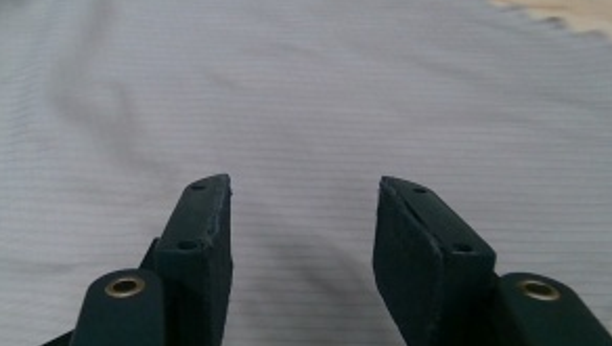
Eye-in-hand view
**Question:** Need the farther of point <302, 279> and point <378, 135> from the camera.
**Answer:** point <378, 135>

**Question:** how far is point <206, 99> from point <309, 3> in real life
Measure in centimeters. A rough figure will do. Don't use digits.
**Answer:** six centimetres

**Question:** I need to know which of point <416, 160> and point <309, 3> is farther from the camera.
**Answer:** point <309, 3>

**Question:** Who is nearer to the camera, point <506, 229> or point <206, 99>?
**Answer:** point <506, 229>

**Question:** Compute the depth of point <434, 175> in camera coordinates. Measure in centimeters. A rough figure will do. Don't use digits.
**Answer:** fourteen centimetres

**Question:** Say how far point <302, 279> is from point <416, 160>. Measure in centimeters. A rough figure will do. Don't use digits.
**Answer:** five centimetres

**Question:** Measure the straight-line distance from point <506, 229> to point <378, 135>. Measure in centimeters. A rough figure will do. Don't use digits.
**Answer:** four centimetres

